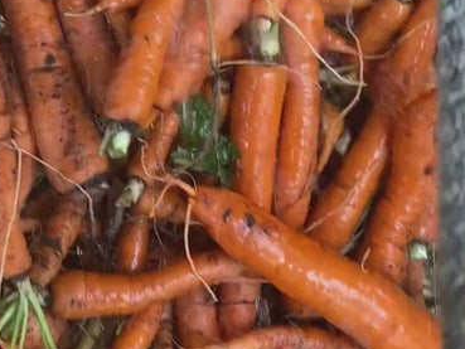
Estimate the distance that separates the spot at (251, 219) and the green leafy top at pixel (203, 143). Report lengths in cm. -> 5.2cm.
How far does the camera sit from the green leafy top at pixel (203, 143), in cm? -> 73.6cm.
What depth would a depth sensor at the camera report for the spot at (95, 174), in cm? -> 71.9cm.
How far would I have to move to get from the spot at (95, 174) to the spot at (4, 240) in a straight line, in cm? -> 6.1cm.
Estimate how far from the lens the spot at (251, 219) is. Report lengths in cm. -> 72.2cm.
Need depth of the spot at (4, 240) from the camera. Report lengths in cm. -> 70.5cm.
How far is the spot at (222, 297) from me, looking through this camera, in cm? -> 74.6cm.
